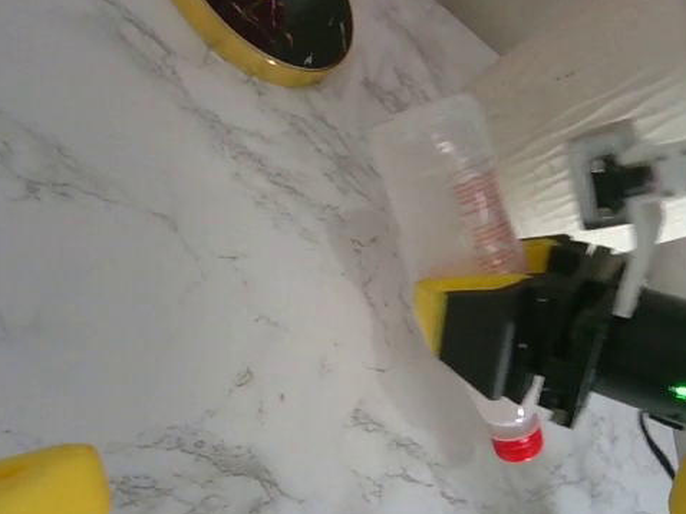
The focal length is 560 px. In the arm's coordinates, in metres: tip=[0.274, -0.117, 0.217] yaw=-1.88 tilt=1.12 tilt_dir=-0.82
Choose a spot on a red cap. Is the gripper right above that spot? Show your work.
Red cap: pixel (520, 448)
Going straight down, the gripper lands at: (37, 504)
Error right in the picture: about 0.220 m
Error up in the picture: about 0.038 m
Picture right, in the arm's axes = (cos(yaw), sin(yaw)) = (cos(-1.88), sin(-1.88)) = (-0.304, -0.953)
Picture up, in the arm's axes = (-sin(yaw), cos(yaw)) = (0.953, -0.304)
Move = error right * picture right + error up * picture up = 0.220 * (-0.304, -0.953) + 0.038 * (0.953, -0.304) = (-0.031, -0.221) m
Target = tip + move = (0.274, -0.117) + (-0.031, -0.221) = (0.243, -0.338) m
Length of the move = sqrt((-0.031)^2 + (-0.221)^2) = 0.223 m
Lined up (within 0.02 m)? 0.223 >= 0.02, so no
